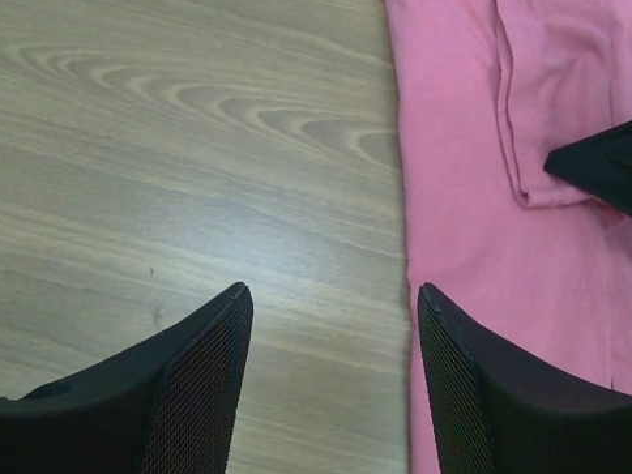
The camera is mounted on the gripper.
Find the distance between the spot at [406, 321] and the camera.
Roughly 29.8 cm
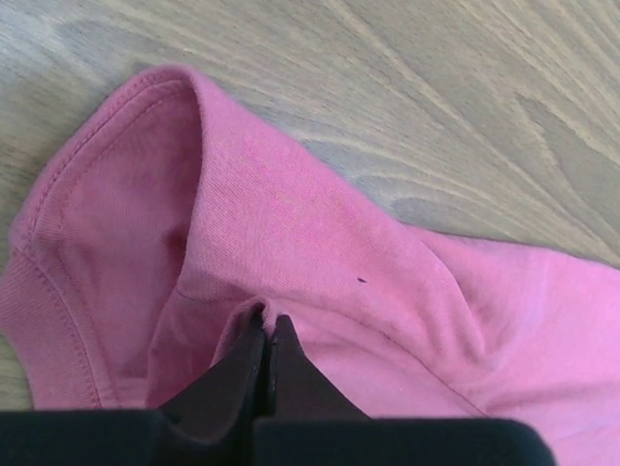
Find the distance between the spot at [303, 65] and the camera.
Roughly 18.8 cm
